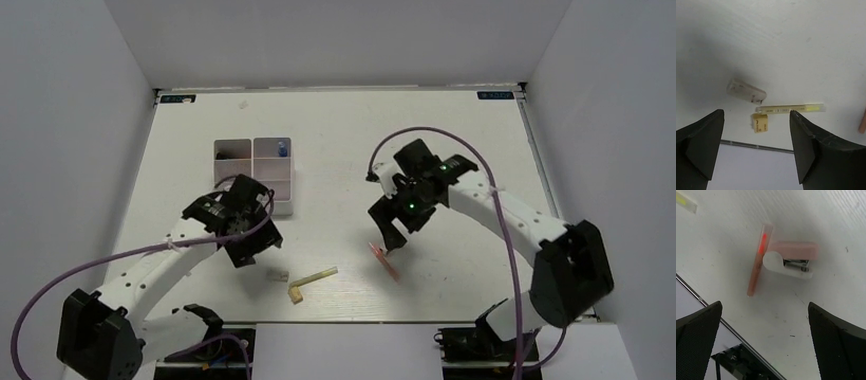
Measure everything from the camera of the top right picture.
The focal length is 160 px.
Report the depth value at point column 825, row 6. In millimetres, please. 194 millimetres
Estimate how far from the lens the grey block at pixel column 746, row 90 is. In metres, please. 0.220 metres
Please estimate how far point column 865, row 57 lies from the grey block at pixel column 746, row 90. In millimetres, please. 187 millimetres
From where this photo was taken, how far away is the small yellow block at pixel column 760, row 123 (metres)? 0.259 metres
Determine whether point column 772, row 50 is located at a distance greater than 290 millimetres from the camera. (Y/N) N
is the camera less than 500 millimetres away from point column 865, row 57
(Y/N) Y
